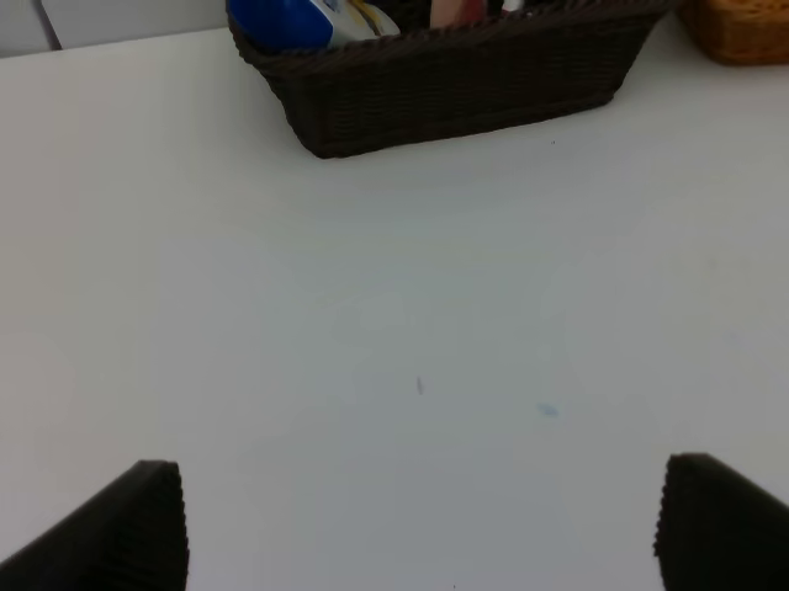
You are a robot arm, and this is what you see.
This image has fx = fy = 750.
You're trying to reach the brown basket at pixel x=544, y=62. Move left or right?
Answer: Horizontally, the brown basket at pixel x=544, y=62 is offset from the gripper to the right.
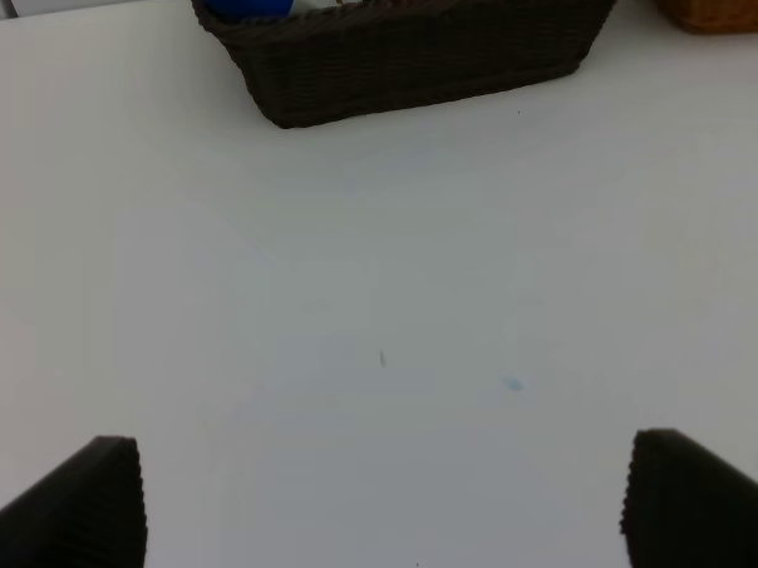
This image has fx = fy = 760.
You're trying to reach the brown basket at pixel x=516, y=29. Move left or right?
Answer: Horizontally, the brown basket at pixel x=516, y=29 is offset from the gripper to the right.
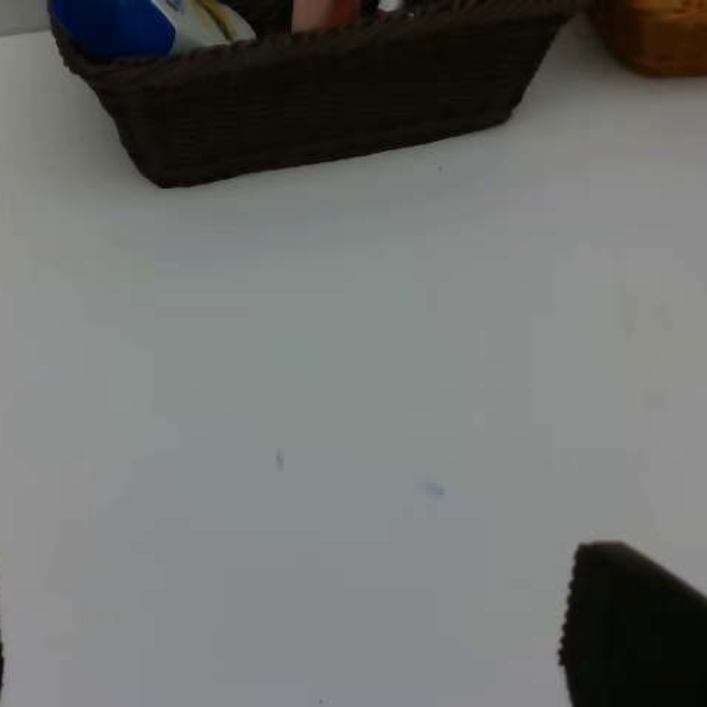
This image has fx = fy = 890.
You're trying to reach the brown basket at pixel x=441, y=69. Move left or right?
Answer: Horizontally, the brown basket at pixel x=441, y=69 is offset from the gripper to the right.
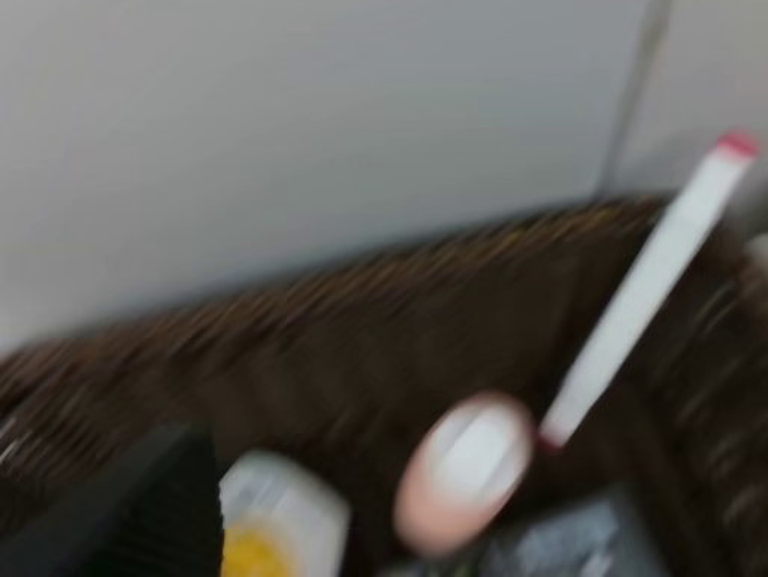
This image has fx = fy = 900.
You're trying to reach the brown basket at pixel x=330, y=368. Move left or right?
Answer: Horizontally, the brown basket at pixel x=330, y=368 is offset from the gripper to the left.
